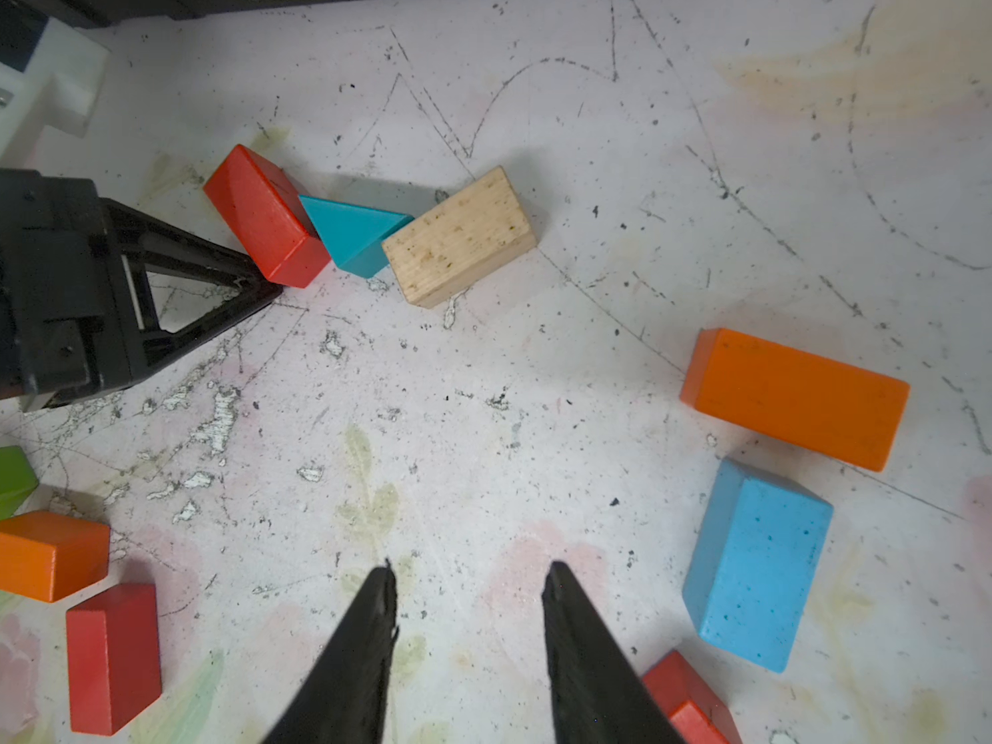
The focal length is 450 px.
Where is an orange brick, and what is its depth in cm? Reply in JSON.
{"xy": [794, 399], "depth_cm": 15.4}
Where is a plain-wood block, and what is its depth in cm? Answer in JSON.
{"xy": [461, 236], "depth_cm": 18.7}
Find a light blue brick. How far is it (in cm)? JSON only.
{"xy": [757, 562], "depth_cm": 15.7}
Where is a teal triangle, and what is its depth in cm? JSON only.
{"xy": [358, 232], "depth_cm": 19.8}
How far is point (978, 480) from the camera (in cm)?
16.5
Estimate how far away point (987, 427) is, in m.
0.165
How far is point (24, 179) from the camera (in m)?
0.144
